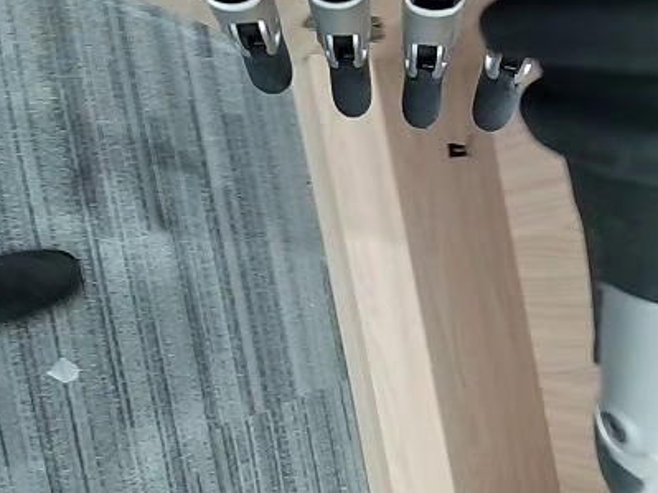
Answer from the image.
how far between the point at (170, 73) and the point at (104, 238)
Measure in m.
Around 0.218 m.
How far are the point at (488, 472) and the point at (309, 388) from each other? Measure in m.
Around 0.305 m.
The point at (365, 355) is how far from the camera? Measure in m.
Around 0.687 m.
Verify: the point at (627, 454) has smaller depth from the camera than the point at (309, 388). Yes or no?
Yes.
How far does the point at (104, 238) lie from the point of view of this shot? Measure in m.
Around 0.606 m.
